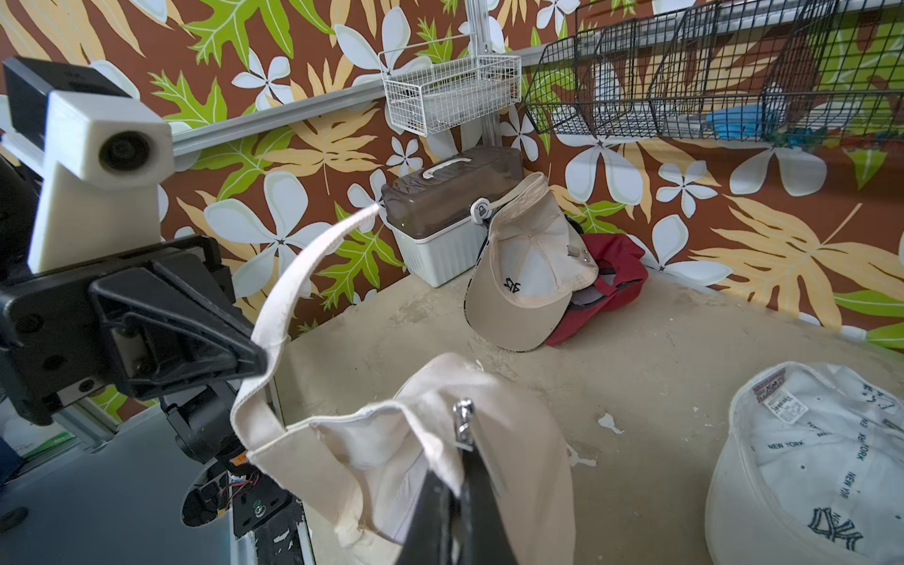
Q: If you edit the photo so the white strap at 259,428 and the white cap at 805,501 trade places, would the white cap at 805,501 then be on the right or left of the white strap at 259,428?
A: left
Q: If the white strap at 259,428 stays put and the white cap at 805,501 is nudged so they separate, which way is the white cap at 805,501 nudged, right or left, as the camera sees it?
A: right
